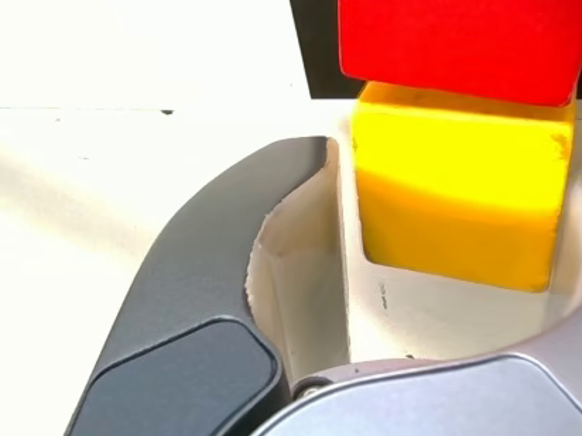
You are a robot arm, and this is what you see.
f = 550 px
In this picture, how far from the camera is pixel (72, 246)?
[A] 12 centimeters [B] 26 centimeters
[B] 26 centimeters
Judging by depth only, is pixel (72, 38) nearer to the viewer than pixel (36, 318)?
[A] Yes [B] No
[A] Yes
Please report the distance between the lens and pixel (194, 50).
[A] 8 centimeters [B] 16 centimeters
[B] 16 centimeters
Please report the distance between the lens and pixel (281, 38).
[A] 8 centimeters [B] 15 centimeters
[B] 15 centimeters
